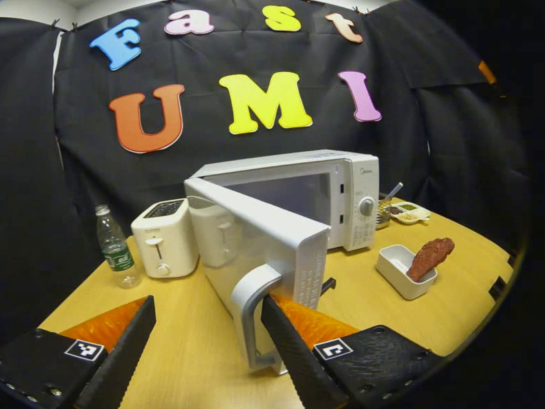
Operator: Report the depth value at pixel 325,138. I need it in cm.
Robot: 86.9 centimetres
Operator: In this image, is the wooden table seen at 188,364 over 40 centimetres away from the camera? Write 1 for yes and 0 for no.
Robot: 0
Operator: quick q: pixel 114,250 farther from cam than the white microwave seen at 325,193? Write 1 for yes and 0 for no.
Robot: 0
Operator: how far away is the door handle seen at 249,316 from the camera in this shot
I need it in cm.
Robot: 13.1 centimetres
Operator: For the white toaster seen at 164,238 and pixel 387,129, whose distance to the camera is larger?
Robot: Pixel 387,129
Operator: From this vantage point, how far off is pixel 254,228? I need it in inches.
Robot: 6.2 inches
